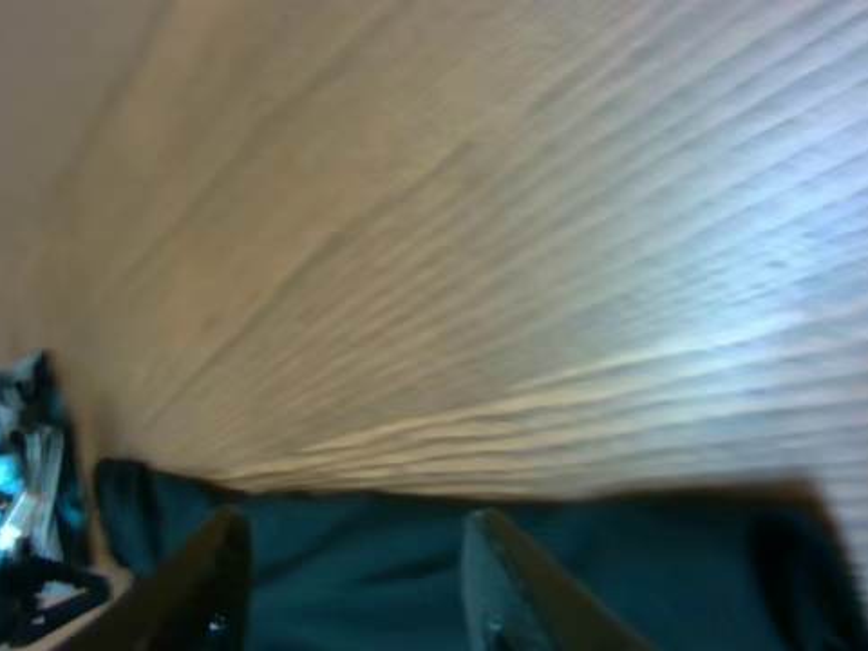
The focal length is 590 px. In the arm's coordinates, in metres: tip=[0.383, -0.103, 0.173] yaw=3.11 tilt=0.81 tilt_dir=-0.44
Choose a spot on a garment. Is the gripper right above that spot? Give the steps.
Garment: pixel (715, 570)
Where the gripper would land: (685, 370)
Error right in the picture ≈ 0.017 m
Error up in the picture ≈ -0.073 m
Picture right, in the arm's axes = (cos(yaw), sin(yaw)) = (cos(3.11), sin(3.11)) = (-1.000, 0.032)
Picture up, in the arm's axes = (-sin(yaw), cos(yaw)) = (-0.032, -1.000)
Move = error right × picture right + error up × picture up = 0.017 × (-1.000, 0.032) + (-0.073) × (-0.032, -1.000) = (-0.015, 0.074) m
New position = tip + move = (0.383, -0.103) + (-0.015, 0.074) = (0.368, -0.029) m
Distance to move = √((-0.015)² + 0.074²) = 0.076 m
Lined up (within 0.02 m)? 0.076 ≥ 0.02, so no
